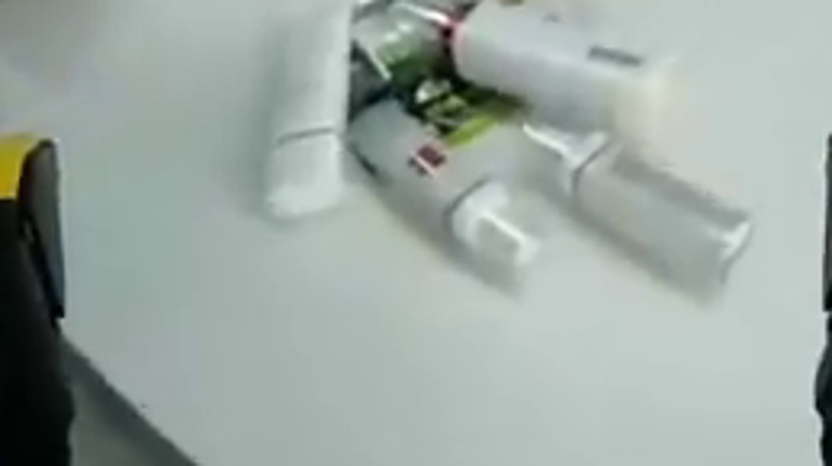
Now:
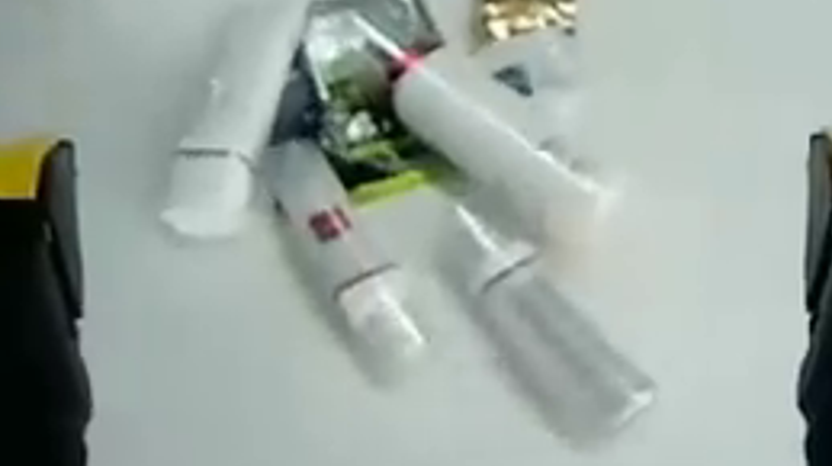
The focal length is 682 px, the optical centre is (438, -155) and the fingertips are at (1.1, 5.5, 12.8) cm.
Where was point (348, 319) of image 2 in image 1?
[460, 240]
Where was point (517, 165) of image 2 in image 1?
[574, 77]
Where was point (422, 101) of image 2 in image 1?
[477, 50]
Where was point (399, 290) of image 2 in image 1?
[496, 202]
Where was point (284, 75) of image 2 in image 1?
[348, 64]
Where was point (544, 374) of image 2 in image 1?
[646, 235]
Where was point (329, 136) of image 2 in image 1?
[403, 100]
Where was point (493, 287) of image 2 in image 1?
[581, 175]
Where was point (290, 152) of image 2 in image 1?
[373, 119]
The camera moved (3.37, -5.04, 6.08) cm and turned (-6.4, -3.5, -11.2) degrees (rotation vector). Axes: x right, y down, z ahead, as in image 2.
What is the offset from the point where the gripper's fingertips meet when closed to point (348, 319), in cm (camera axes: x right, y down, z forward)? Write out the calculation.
Match in image 1: (460, 240)
Lens distortion: too large to triangulate
Estimated depth ≈ 22.7 cm
Right of the camera ≈ -3.7 cm
Down from the camera ≈ 19.3 cm
From the fingertips = (right, down, depth) - fingertips = (-3.7, 19.3, 22.7) - (1.1, 5.5, 12.8) = (-4.8, 13.8, 9.9) cm
Is that point where the fingertips would close? no
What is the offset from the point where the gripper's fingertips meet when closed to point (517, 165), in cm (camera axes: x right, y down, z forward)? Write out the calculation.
Match in image 1: (574, 77)
Lens distortion: too large to triangulate
Estimated depth ≈ 27.5 cm
Right of the camera ≈ 3.5 cm
Down from the camera ≈ 14.0 cm
From the fingertips = (right, down, depth) - fingertips = (3.5, 14.0, 27.5) - (1.1, 5.5, 12.8) = (2.4, 8.5, 14.7) cm
Is that point where the fingertips would close? no
